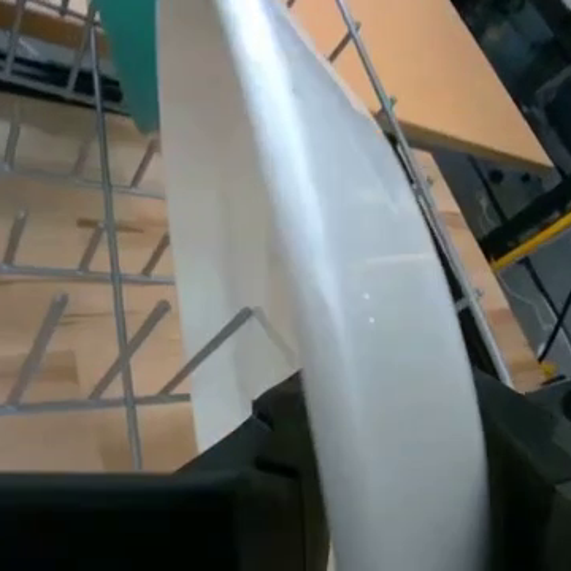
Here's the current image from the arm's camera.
Question: Quick sanity check: is the white plate at column 354, row 286 closer than 70 mm to the end effector tips?
Answer: Yes.

